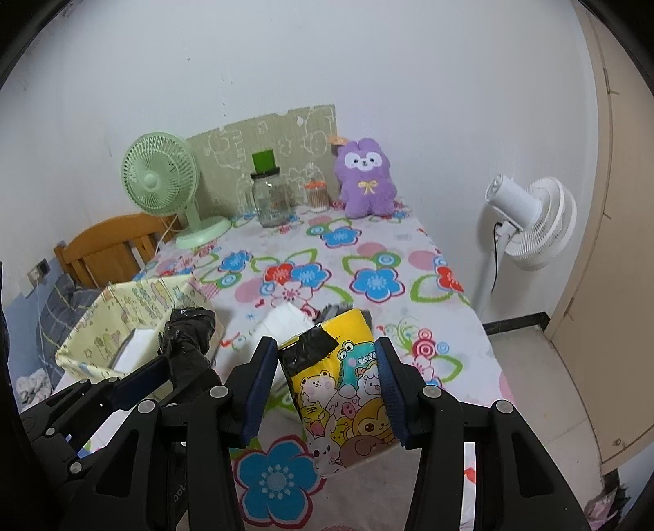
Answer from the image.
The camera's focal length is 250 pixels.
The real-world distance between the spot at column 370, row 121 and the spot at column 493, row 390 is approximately 65.0cm.
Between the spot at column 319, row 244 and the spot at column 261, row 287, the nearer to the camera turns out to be the spot at column 261, row 287.
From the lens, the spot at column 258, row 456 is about 18.3cm away.
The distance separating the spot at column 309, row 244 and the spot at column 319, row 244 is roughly 2.3cm.
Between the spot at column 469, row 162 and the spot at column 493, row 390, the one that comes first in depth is the spot at column 493, row 390.
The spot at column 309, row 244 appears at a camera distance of 49.8cm.
